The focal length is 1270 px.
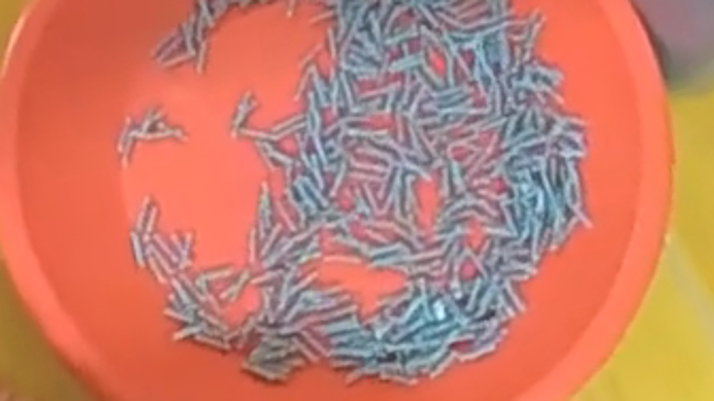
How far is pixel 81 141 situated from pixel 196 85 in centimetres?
4.1

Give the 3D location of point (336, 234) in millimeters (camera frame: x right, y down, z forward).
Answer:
(-6, 10, 388)

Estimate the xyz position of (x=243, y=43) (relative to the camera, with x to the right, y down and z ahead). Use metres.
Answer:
(-0.036, -0.050, 0.402)

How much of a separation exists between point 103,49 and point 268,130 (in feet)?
0.189

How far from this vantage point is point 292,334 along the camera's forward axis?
38.0 centimetres

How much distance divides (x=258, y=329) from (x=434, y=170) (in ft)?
0.239

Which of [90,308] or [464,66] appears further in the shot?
[464,66]

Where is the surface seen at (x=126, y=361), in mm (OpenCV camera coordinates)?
(-65, 45, 358)

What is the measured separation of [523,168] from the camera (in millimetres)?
394

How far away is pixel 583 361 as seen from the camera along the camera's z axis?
36.4cm

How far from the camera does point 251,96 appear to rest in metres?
0.397

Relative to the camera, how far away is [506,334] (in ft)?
1.238

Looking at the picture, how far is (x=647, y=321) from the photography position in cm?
38.9

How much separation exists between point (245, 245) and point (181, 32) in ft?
0.236

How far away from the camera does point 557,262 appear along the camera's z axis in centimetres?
38.3

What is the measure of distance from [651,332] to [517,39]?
0.098m

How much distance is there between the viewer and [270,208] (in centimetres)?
38.8

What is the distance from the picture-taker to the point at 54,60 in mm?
383

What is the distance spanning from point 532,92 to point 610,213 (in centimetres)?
4.6
